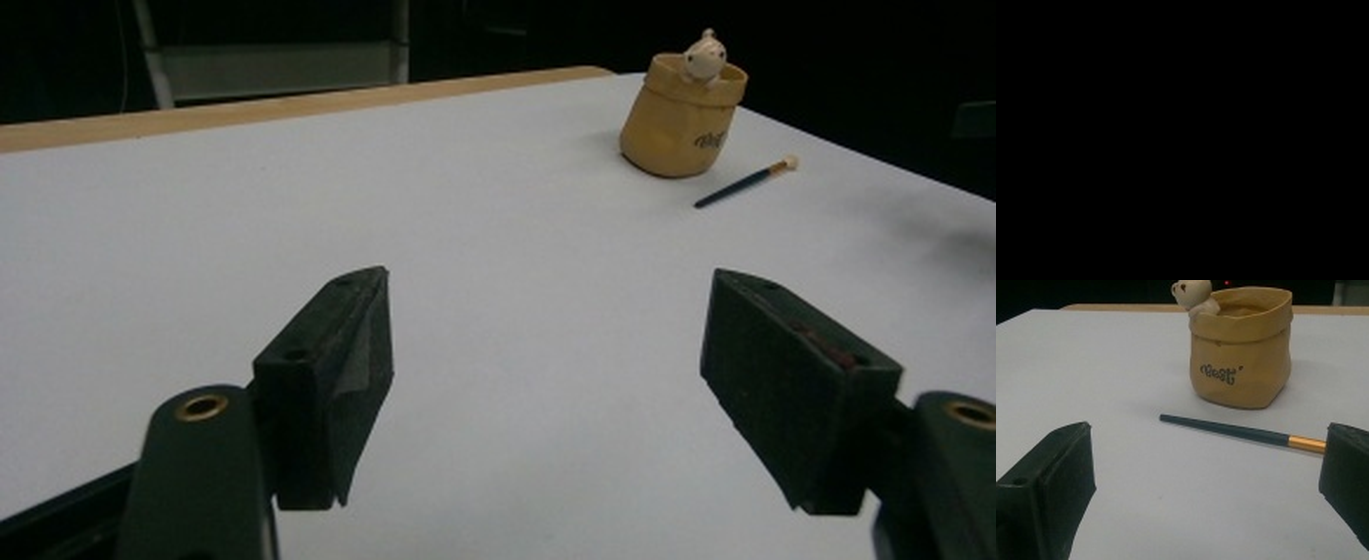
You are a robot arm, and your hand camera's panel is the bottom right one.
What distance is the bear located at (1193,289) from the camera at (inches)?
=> About 8.9 in
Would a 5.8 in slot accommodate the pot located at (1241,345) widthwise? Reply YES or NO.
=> YES
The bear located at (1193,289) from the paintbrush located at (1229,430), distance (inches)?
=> About 4.1 in
